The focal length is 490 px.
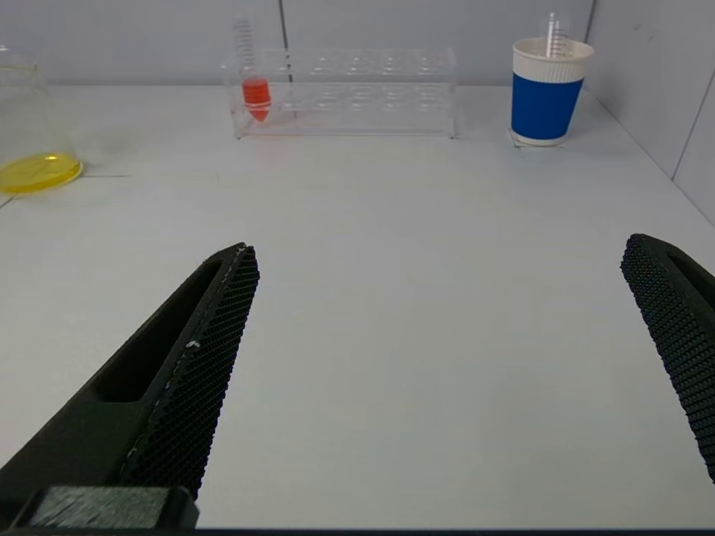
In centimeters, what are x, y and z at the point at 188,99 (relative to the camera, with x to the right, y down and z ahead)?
(-21.4, -21.5, 64.3)

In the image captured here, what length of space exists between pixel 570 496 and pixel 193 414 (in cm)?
18.5

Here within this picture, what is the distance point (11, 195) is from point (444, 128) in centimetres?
41.4

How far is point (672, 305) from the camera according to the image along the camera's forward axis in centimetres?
9.6

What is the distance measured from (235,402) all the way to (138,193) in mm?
263

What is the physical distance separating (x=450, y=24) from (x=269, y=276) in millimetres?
463

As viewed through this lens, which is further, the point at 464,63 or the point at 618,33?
the point at 464,63

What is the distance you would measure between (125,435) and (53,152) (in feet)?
1.526

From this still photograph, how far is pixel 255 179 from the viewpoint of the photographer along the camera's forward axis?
0.456 m

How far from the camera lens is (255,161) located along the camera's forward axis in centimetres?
48.7

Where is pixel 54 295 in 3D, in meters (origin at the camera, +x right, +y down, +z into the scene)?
(-0.200, 0.018, 0.339)

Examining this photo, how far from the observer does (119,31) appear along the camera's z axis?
664 millimetres

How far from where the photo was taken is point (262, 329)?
303 millimetres

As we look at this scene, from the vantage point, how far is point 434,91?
1.866ft

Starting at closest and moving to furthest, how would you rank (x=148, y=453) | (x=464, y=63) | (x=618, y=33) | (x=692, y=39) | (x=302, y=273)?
1. (x=148, y=453)
2. (x=302, y=273)
3. (x=692, y=39)
4. (x=618, y=33)
5. (x=464, y=63)

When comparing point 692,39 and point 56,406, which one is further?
point 692,39

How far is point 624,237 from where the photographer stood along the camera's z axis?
35.7 centimetres

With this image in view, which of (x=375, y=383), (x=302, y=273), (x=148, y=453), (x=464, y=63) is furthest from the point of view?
(x=464, y=63)

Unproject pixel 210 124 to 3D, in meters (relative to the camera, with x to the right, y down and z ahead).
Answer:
(-0.166, -0.163, 0.570)

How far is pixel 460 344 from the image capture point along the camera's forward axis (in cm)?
28.2

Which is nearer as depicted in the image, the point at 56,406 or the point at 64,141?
the point at 56,406

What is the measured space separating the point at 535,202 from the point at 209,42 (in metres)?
0.496

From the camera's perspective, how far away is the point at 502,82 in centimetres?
66.0
